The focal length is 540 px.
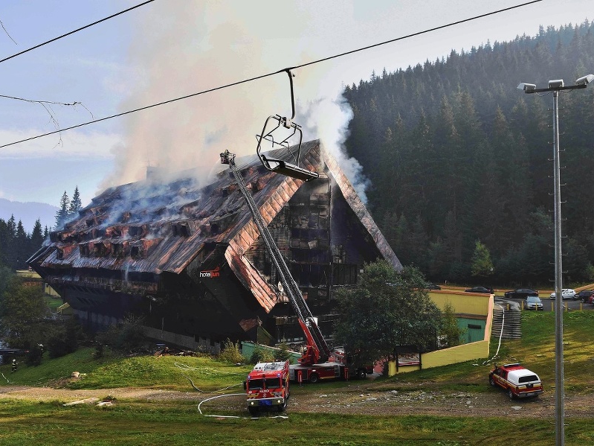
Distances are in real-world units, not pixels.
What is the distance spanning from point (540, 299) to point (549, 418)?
33.7 meters

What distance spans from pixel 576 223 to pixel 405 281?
48.2 metres

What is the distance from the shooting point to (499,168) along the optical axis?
76.2 meters

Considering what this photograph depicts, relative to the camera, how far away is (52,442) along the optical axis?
776 inches

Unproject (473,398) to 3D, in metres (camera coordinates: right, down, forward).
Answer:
(8.01, 7.94, 24.35)

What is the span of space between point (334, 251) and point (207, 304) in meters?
12.6

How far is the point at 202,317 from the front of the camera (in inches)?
1694

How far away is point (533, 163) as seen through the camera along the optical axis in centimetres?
7654

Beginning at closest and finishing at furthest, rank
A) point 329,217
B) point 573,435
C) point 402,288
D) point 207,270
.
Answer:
point 573,435, point 402,288, point 207,270, point 329,217

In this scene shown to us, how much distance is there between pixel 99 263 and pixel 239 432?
112 ft

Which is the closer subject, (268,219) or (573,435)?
(573,435)

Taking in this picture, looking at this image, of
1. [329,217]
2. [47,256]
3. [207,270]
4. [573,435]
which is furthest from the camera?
[47,256]

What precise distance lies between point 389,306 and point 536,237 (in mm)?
39688

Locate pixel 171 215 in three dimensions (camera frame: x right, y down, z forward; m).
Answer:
(-11.47, -0.68, 49.10)

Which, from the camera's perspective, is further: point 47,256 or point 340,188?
point 47,256

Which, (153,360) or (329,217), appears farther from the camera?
(329,217)

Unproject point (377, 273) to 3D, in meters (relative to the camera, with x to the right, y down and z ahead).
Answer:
(4.81, 3.03, 32.22)

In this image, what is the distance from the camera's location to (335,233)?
47.7 m

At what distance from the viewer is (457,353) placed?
31.7 m

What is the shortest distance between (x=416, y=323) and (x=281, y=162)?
2113cm

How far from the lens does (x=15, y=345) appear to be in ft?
181

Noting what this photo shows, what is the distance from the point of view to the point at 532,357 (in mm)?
30601

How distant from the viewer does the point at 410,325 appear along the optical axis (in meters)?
30.1
